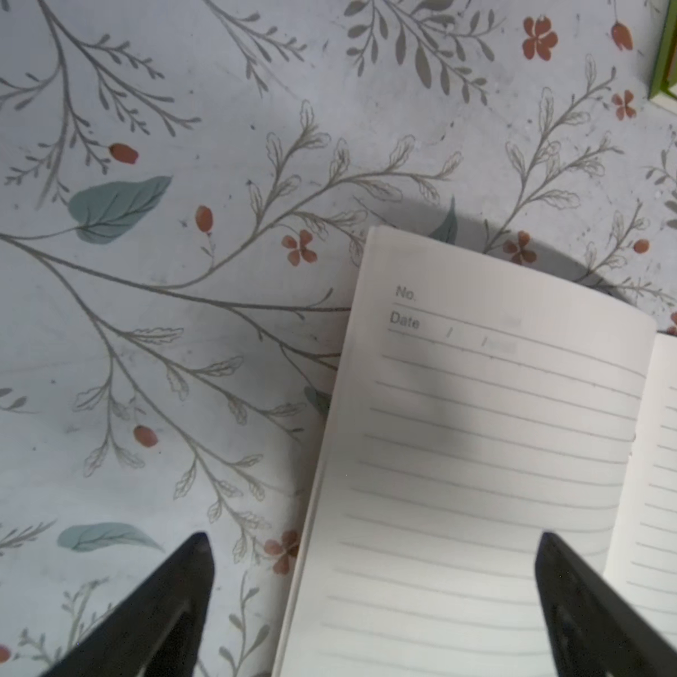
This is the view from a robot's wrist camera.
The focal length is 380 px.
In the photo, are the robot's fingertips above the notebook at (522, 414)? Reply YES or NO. NO
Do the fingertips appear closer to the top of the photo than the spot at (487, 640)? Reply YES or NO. YES
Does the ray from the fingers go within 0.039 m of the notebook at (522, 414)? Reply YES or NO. NO
